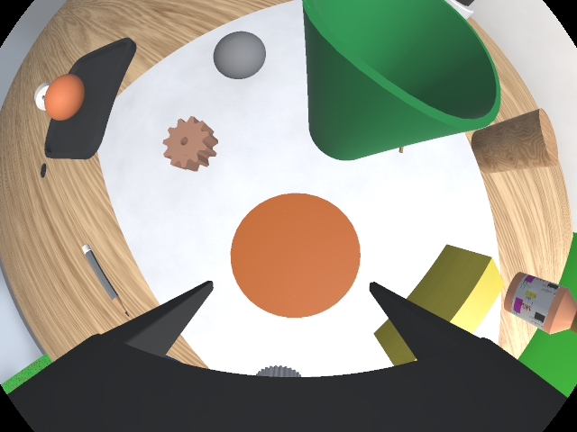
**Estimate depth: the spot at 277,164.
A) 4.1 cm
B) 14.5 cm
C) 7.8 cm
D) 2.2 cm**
B

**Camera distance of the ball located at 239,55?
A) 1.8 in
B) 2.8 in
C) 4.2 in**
C

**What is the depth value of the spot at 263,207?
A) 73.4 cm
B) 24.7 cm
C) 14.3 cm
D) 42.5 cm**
C

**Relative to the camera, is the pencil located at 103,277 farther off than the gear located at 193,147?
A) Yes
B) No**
A

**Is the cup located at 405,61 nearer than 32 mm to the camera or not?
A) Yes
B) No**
B

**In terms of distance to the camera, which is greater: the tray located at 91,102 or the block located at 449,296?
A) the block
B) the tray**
B

